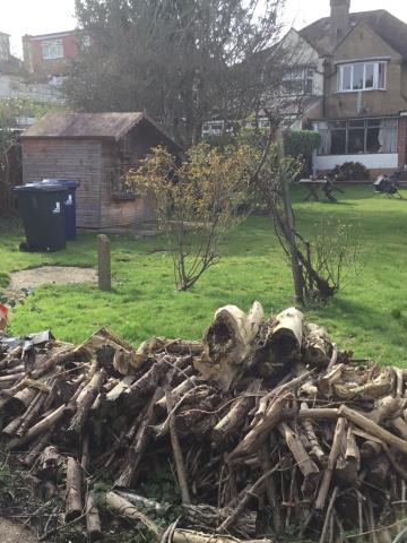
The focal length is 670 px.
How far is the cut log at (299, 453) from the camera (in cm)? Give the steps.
Edge pixels: (281, 423), (312, 475)
Actual span: about 36.4 cm
Span in pixels = sqrt((312 - 281)^2 + (475 - 423)^2) = 61 px
Distance from the camera = focal length * actual span / span in pixels = 670 * 36.4 / 61 = 399.8 cm
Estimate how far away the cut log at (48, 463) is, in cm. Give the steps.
Edge pixels: (50, 445), (50, 480)
Actual span: about 23.3 cm
Span in pixels = 480 - 445 = 35 px
Distance from the camera = focal length * actual span / span in pixels = 670 * 23.3 / 35 = 446.0 cm
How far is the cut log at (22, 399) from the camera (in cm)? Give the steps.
Edge pixels: (9, 414), (35, 388)
Actual span: about 27.5 cm
Span in pixels = sqrt((35 - 9)^2 + (414 - 388)^2) = 37 px
Distance from the camera = focal length * actual span / span in pixels = 670 * 27.5 / 37 = 498.0 cm
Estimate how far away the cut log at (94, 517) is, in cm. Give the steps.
Edge pixels: (91, 490), (95, 539)
Actual span: about 29.0 cm
Span in pixels = sqrt((95 - 91)^2 + (539 - 490)^2) = 49 px
Distance from the camera = focal length * actual span / span in pixels = 670 * 29.0 / 49 = 396.5 cm
